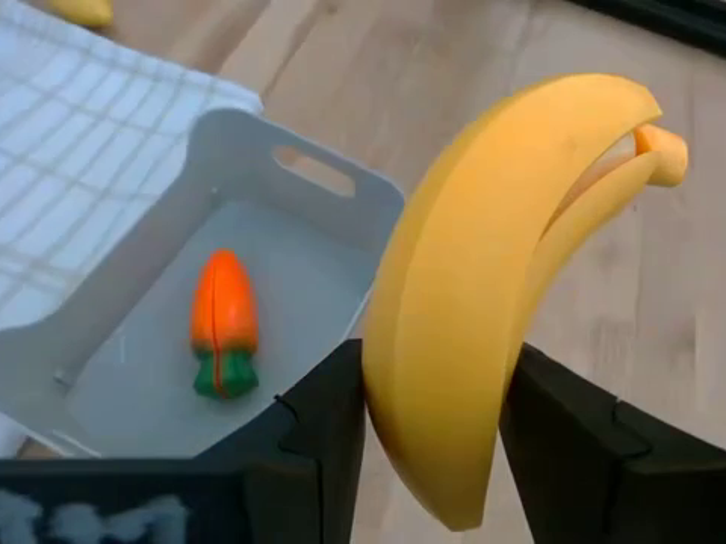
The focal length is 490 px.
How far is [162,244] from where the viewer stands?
0.991 feet

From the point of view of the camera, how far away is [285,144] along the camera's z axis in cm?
29.4

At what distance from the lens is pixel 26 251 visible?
0.970 feet

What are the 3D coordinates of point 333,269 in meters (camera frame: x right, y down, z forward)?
(-0.020, -0.002, 0.335)

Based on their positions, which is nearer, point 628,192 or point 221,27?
point 628,192

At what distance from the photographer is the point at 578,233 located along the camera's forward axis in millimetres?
94

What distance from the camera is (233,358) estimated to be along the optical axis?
0.267 metres

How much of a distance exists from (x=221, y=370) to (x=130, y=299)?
80 millimetres

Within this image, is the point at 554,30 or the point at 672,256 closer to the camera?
the point at 672,256

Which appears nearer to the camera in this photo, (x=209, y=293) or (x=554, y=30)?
(x=209, y=293)

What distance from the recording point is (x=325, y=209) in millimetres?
323

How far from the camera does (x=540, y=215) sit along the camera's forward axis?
81mm

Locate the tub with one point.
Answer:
(306, 160)

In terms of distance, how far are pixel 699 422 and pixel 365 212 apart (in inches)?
10.46

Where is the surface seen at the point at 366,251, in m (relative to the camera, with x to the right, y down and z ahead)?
(0.003, -0.014, 0.336)

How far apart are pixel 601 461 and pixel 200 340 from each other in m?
0.241

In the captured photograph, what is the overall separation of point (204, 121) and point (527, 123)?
0.243 meters

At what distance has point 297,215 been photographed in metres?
0.344

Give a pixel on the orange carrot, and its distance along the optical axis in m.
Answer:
(224, 316), 0.272 m
